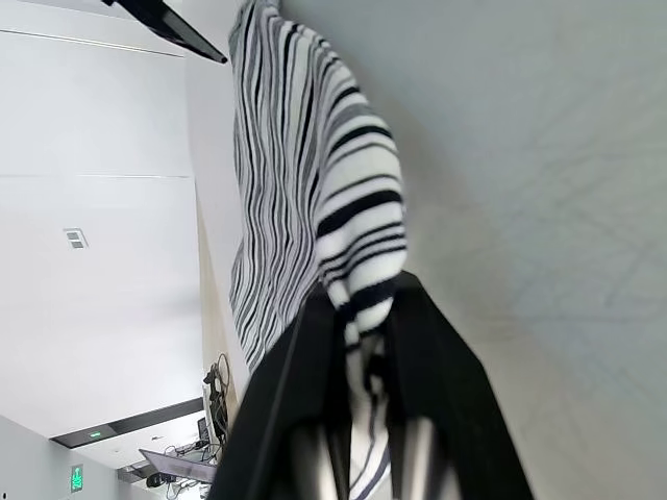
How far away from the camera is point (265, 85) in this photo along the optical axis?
6.15 inches

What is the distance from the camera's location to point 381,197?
0.216ft

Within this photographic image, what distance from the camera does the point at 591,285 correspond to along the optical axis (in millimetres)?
78

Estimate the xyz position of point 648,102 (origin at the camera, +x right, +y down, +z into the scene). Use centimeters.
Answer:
(6.6, -3.6, 6.7)

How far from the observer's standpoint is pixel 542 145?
0.081 meters

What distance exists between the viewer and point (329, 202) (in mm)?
69

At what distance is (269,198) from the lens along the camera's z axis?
20.4 cm

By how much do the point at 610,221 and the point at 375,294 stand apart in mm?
60

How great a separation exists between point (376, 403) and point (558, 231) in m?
0.062

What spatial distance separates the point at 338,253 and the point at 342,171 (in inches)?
0.72

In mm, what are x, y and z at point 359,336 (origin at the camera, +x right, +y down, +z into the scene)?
(3, 15, 66)

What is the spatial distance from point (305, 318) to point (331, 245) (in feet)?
0.054

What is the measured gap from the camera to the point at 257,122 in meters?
0.183

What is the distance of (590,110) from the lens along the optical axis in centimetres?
7.5

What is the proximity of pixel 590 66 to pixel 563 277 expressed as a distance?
0.167 ft

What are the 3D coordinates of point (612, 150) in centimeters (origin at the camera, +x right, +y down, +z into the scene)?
(6.2, -2.7, 7.3)

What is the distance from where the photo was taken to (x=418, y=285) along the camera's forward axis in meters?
0.069

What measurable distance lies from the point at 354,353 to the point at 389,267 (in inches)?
0.78
